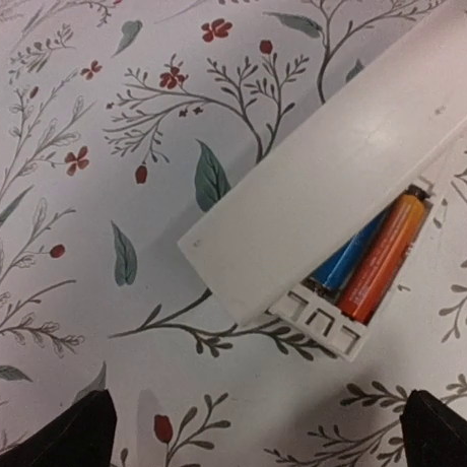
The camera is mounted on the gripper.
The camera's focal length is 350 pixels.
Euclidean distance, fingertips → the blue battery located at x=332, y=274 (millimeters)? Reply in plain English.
Measured from the fingertips, the blue battery located at x=332, y=274 is 48 millimeters away.
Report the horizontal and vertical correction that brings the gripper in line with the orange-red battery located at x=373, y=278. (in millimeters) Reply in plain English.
To center the orange-red battery located at x=373, y=278 on the tool axis, the gripper moves 33 millimeters to the right and 35 millimeters up.
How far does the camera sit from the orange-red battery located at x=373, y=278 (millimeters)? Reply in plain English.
The orange-red battery located at x=373, y=278 sits 97 millimeters from the camera.
